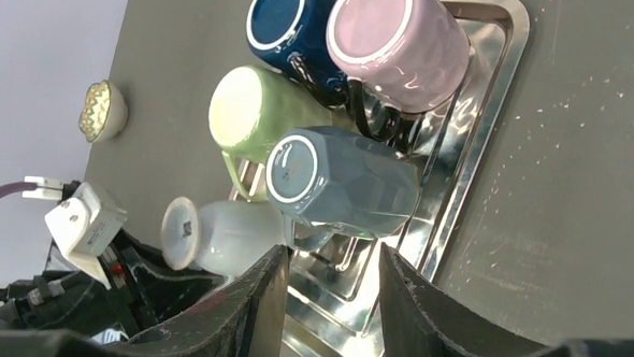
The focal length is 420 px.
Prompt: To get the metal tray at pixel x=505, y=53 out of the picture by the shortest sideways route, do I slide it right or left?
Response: Right.

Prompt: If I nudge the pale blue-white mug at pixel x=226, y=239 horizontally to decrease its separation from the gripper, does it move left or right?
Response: Right.

